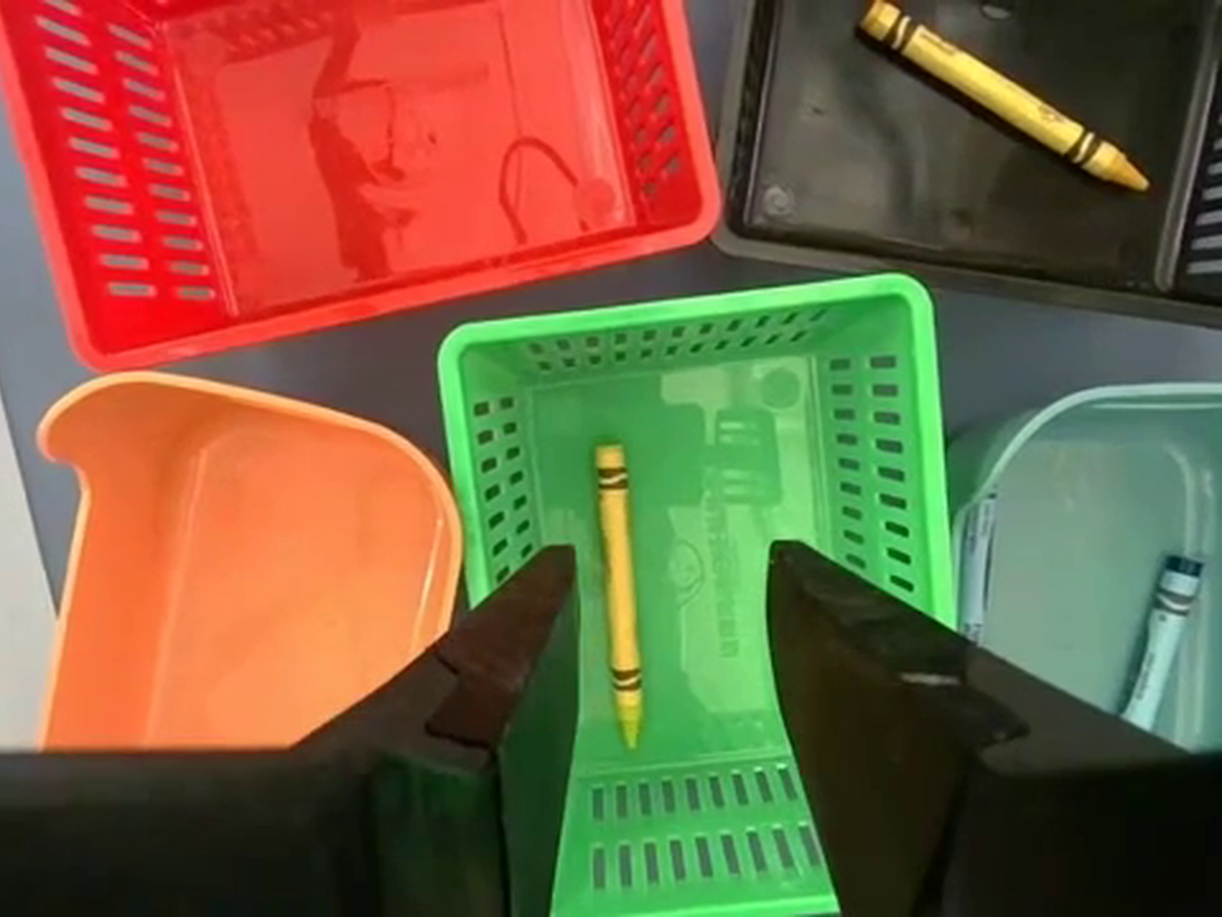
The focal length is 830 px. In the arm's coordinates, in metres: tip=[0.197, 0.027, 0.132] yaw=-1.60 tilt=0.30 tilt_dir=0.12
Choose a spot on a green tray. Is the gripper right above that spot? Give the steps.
Green tray: at (686, 546)
Going straight down, the gripper lands at: (649, 486)
Error right in the picture ~ 0.012 m
Error up in the picture ~ -0.018 m
Picture right, in the arm's axes = (cos(yaw), sin(yaw)) = (cos(-1.60), sin(-1.60)) = (-0.029, -1.000)
Picture up, in the arm's axes = (-sin(yaw), cos(yaw)) = (1.000, -0.029)
Move = error right * picture right + error up * picture up = 0.012 * (-0.029, -1.000) + (-0.018) * (1.000, -0.029) = (-0.018, -0.011) m
New position = tip + move = (0.197, 0.027) + (-0.018, -0.011) = (0.179, 0.016) m
Distance to move = sqrt((-0.018)**2 + (-0.011)**2) = 0.021 m
Lined up (within 0.02 m)? 0.021 >= 0.02, so no
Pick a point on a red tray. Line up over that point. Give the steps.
Red tray: at (344, 154)
Going straight down, the gripper lands at: (649, 486)
Error right in the picture ~ -0.087 m
Error up in the picture ~ 0.097 m
Picture right, in the arm's axes = (cos(yaw), sin(yaw)) = (cos(-1.60), sin(-1.60)) = (-0.029, -1.000)
Picture up, in the arm's axes = (-sin(yaw), cos(yaw)) = (1.000, -0.029)
Move = error right * picture right + error up * picture up = -0.087 * (-0.029, -1.000) + 0.097 * (1.000, -0.029) = (0.100, 0.084) m
New position = tip + move = (0.197, 0.027) + (0.100, 0.084) = (0.297, 0.111) m
Distance to move = sqrt(0.100**2 + 0.084**2) = 0.131 m
Lined up to begin with (within 0.02 m)? 0.131 >= 0.02, so no
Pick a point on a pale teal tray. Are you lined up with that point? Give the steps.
Pale teal tray: at (1215, 592)
Going straight down, the gripper lands at: (649, 486)
Error right in the picture ~ 0.167 m
Error up in the picture ~ -0.031 m
Picture right, in the arm's axes = (cos(yaw), sin(yaw)) = (cos(-1.60), sin(-1.60)) = (-0.029, -1.000)
Picture up, in the arm's axes = (-sin(yaw), cos(yaw)) = (1.000, -0.029)
Move = error right * picture right + error up * picture up = 0.167 * (-0.029, -1.000) + (-0.031) * (1.000, -0.029) = (-0.036, -0.166) m
New position = tip + move = (0.197, 0.027) + (-0.036, -0.166) = (0.161, -0.139) m
Distance to move = sqrt((-0.036)**2 + (-0.166)**2) = 0.170 m
Lined up (within 0.02 m)? 0.170 >= 0.02, so no
